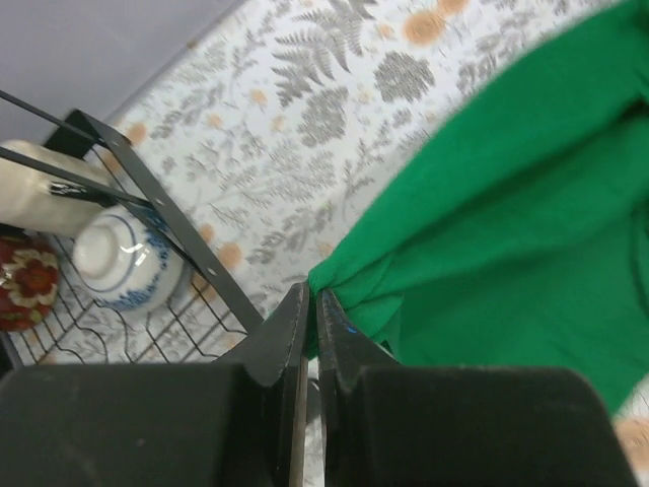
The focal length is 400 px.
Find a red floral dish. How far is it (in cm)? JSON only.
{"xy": [27, 259], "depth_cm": 43.2}
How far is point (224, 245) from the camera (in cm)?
43.2
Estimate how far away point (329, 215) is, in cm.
40.9
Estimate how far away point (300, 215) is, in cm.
41.7
